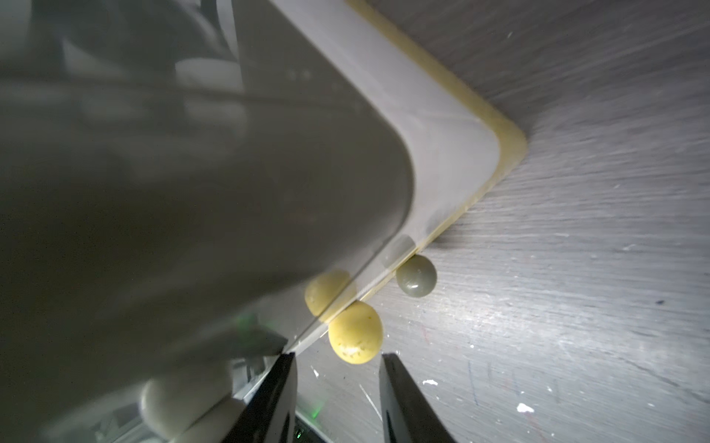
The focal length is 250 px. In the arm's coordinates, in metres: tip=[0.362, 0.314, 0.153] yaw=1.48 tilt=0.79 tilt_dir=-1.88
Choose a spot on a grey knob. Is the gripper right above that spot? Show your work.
Grey knob: pixel (416, 275)
Going straight down, the gripper lands at: (470, 254)
Error right in the picture ≈ -0.019 m
Error up in the picture ≈ -0.008 m
Picture right, in the arm's axes = (cos(yaw), sin(yaw)) = (cos(1.48), sin(1.48)) = (0.091, 0.996)
Picture up, in the arm's axes = (-sin(yaw), cos(yaw)) = (-0.996, 0.091)
Move = error right * picture right + error up * picture up = -0.019 * (0.091, 0.996) + (-0.008) * (-0.996, 0.091) = (0.006, -0.020) m
Goal = tip + move = (0.362, 0.314) + (0.006, -0.020) = (0.368, 0.294) m
Distance to move = sqrt(0.006^2 + (-0.020)^2) = 0.021 m
Lined up (within 0.02 m)? 0.021 >= 0.02, so no
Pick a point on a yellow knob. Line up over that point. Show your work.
Yellow knob: pixel (355, 331)
Going straight down, the gripper lands at: (470, 254)
Error right in the picture ≈ -0.014 m
Error up in the picture ≈ -0.007 m
Picture right, in the arm's axes = (cos(yaw), sin(yaw)) = (cos(1.48), sin(1.48)) = (0.091, 0.996)
Picture up, in the arm's axes = (-sin(yaw), cos(yaw)) = (-0.996, 0.091)
Move = error right * picture right + error up * picture up = -0.014 * (0.091, 0.996) + (-0.007) * (-0.996, 0.091) = (0.006, -0.015) m
Goal = tip + move = (0.362, 0.314) + (0.006, -0.015) = (0.368, 0.299) m
Distance to move = sqrt(0.006^2 + (-0.015)^2) = 0.016 m
Lined up to begin with (within 0.02 m)? 0.016 < 0.02, so yes
